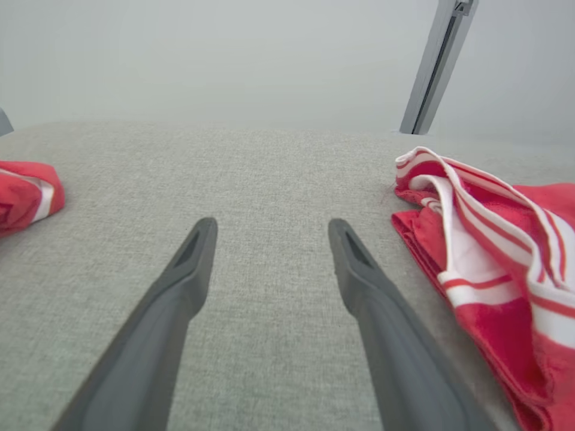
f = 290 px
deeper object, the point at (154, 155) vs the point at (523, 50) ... the point at (523, 50)
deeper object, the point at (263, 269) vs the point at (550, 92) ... the point at (550, 92)
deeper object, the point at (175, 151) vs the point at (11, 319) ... the point at (175, 151)
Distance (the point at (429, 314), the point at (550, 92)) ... 685 millimeters
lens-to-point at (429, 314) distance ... 155 millimeters
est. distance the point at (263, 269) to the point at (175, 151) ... 178 millimeters
